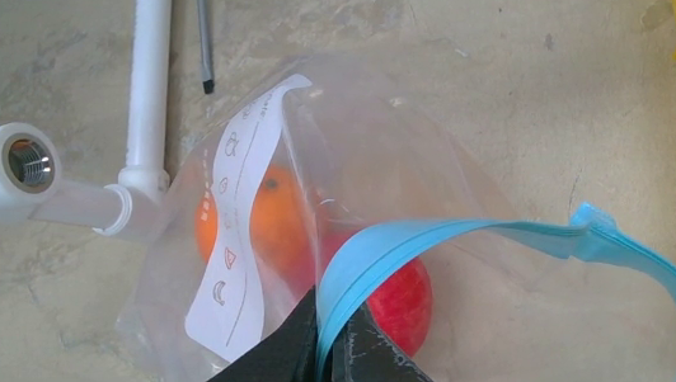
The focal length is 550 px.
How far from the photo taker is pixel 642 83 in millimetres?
302

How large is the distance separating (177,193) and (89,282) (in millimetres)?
96

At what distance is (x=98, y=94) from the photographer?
44.2 centimetres

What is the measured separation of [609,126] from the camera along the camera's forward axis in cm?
30.4

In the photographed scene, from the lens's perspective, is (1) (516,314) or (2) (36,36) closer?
(1) (516,314)

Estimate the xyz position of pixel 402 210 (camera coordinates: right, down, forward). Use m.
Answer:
(0.038, 0.011, 0.320)

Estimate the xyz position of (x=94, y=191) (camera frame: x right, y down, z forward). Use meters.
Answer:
(-0.143, 0.000, 0.328)

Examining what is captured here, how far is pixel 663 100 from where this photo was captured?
296 millimetres

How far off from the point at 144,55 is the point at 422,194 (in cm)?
22.6

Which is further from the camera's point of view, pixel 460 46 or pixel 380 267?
pixel 460 46

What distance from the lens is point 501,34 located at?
1.106 ft

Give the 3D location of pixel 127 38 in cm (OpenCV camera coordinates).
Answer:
(-16.7, -12.1, 44.3)

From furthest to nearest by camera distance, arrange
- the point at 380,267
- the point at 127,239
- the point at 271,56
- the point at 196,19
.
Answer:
the point at 196,19, the point at 271,56, the point at 127,239, the point at 380,267

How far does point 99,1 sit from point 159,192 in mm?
195

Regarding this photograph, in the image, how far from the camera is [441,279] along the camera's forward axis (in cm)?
31.9

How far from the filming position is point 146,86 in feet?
1.287

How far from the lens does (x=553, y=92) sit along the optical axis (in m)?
0.319

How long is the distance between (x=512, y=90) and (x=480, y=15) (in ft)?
0.183

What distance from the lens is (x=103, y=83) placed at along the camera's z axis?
0.442 meters

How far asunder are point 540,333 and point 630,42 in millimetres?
176

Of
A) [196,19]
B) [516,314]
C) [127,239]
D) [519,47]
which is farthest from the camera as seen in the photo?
[196,19]

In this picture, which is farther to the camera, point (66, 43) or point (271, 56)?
point (66, 43)

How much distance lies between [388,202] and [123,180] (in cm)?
17.9
